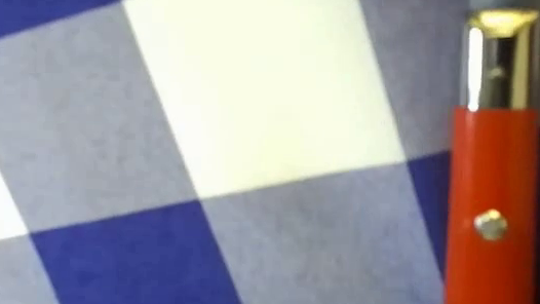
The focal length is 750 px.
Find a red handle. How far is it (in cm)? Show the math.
Position in the image: (494, 148)
Edge pixels: (445, 299), (533, 303)
Span in the image = √((533 − 445)² + (303 − 299)²) = 88 px
Actual span ≈ 1.6 cm
Depth = focal length × actual span ÷ span in the image = 750 × 1.6 ÷ 88 = 13.6 cm
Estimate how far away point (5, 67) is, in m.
0.16
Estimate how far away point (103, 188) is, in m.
0.16
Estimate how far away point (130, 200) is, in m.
0.16
